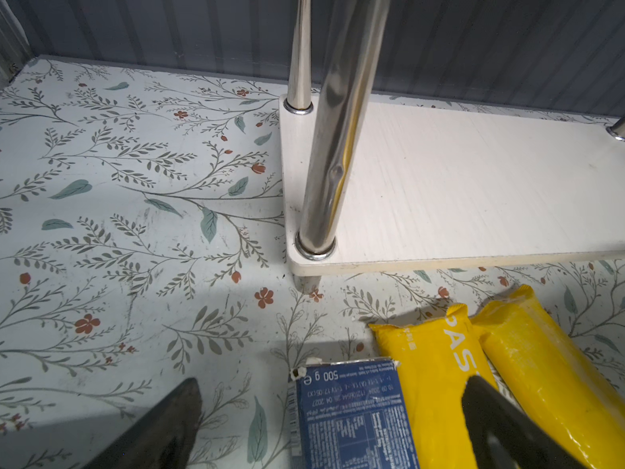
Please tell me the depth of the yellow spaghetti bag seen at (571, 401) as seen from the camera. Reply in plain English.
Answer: 19.9 centimetres.
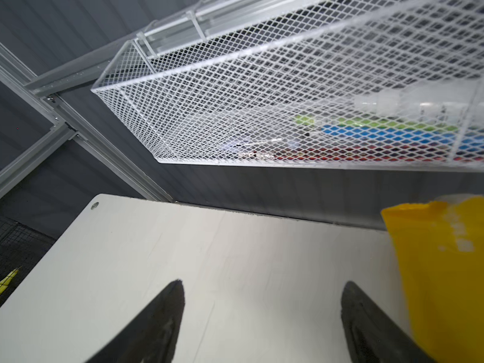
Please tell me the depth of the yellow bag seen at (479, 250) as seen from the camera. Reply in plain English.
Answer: 8.3 centimetres.
